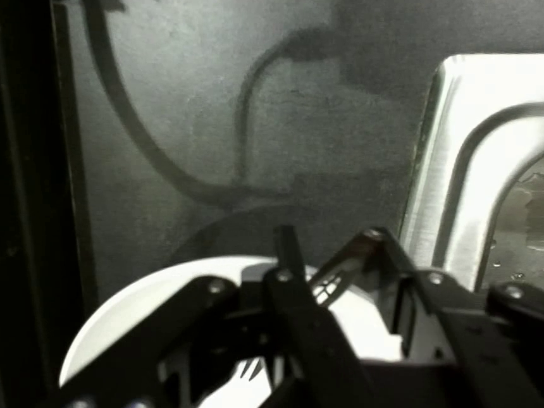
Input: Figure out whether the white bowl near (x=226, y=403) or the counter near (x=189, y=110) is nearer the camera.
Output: the counter
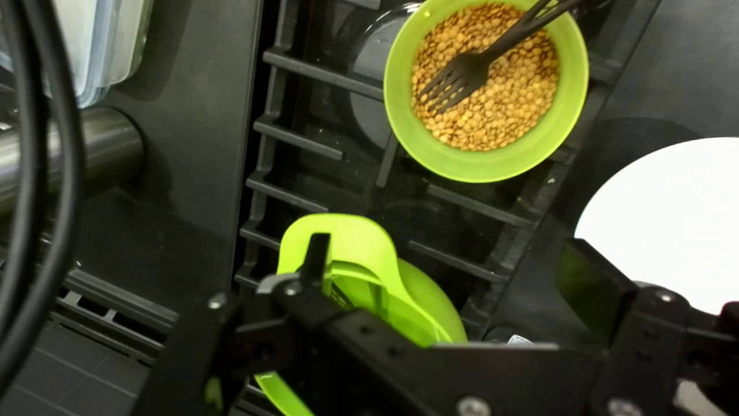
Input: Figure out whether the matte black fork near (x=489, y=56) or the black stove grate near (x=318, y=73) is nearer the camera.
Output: the matte black fork
